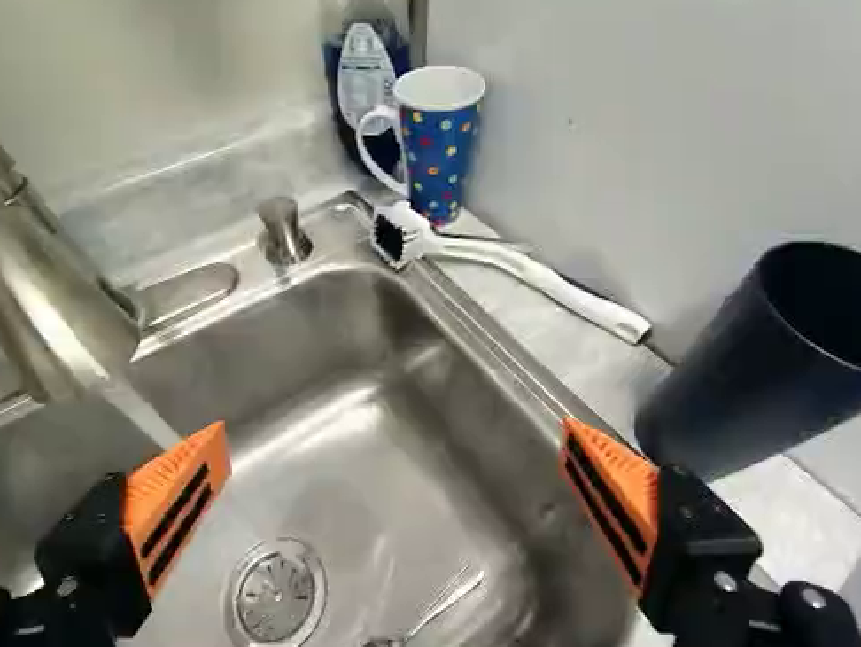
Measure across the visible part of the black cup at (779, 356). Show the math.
Real span ≈ 9.2 cm
Edges: (742, 282), (817, 432)
Span in pixels = sqrt((817 - 742)^2 + (432 - 282)^2) = 168 px
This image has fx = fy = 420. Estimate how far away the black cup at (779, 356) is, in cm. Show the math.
Depth = focal length * real span / span in pixels = 420 * 9.2 / 168 = 23.0 cm
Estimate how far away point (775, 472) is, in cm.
31.7
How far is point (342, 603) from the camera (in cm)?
46.2
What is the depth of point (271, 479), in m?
0.541
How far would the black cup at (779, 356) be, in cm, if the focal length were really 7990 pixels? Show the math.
Depth = focal length * real span / span in pixels = 7990 * 9.2 / 168 = 437.5 cm
